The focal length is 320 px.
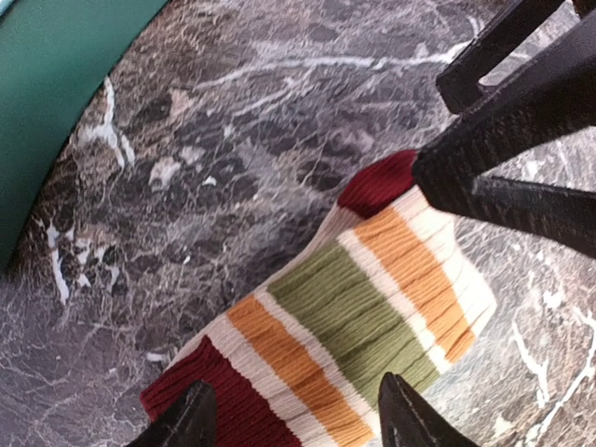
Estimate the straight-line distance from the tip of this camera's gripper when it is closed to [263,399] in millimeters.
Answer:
29

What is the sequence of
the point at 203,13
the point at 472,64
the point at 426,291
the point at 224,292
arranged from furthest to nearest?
the point at 203,13 → the point at 224,292 → the point at 426,291 → the point at 472,64

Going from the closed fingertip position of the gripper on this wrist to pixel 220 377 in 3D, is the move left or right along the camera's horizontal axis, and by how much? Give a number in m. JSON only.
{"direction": "left", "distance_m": 0.029}

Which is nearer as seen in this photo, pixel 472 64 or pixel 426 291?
pixel 472 64

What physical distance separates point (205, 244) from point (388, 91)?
0.386 feet

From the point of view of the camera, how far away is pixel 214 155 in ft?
0.455

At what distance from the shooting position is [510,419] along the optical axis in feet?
0.424

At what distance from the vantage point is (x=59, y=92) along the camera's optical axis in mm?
107

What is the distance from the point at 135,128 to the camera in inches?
5.42

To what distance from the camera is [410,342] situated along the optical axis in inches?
4.41

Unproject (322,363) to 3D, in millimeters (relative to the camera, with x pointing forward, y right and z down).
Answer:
(112, 12, 52)

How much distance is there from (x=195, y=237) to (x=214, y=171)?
0.030 m

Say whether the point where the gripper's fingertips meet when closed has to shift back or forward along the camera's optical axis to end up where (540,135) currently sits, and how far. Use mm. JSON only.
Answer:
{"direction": "back", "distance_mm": 46}

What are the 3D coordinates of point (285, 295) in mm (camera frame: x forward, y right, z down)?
(113, -2, 25)

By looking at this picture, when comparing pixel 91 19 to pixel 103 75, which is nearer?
pixel 91 19

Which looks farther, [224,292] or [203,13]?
[203,13]

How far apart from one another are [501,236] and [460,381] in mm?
78

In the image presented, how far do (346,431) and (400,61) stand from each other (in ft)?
0.604

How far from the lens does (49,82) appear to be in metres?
0.098

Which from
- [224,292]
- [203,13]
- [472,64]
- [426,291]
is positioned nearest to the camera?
[472,64]

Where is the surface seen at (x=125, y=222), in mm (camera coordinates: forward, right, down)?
(131, -74, -1)

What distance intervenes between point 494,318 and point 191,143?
172 mm

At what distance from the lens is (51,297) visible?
0.402ft

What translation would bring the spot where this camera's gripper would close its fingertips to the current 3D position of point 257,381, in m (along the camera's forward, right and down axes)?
(0.022, -0.015, 0.008)

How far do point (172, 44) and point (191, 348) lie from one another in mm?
152

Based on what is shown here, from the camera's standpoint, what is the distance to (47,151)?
0.389ft

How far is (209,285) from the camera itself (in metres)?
0.130
